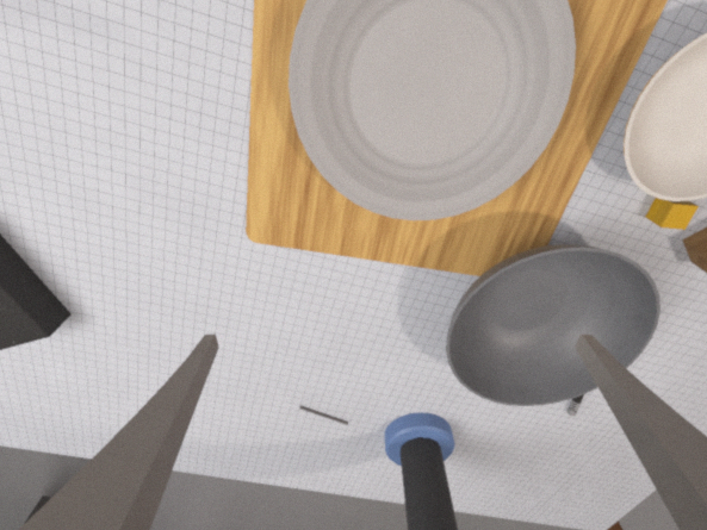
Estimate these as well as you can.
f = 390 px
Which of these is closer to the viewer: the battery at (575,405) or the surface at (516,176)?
The surface at (516,176).
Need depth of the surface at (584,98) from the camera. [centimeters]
~29.8 cm.
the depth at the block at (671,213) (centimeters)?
~32.8 cm.
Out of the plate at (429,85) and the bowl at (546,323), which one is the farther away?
The bowl.
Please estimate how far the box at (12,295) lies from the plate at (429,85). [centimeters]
~40.7 cm.
